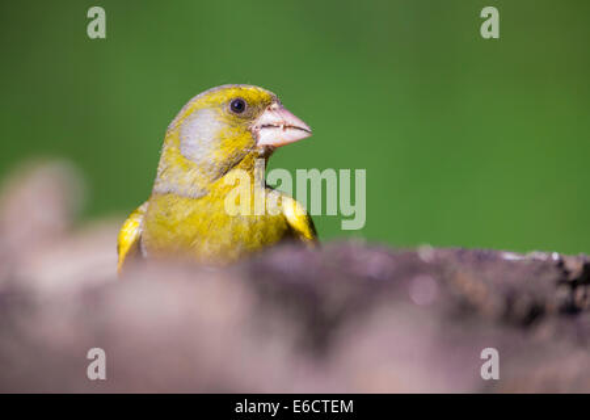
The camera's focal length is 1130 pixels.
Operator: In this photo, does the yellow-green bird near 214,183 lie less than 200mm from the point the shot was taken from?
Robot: No.
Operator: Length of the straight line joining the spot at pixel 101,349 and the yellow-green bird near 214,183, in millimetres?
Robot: They're about 107mm apart.
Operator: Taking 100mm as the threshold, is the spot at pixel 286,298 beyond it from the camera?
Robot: Yes.
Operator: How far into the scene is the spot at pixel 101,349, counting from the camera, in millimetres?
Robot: Maybe 198mm.
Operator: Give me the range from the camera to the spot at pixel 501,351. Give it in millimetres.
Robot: The spot at pixel 501,351 sits about 208mm away.
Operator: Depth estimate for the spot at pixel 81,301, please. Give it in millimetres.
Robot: 200mm.
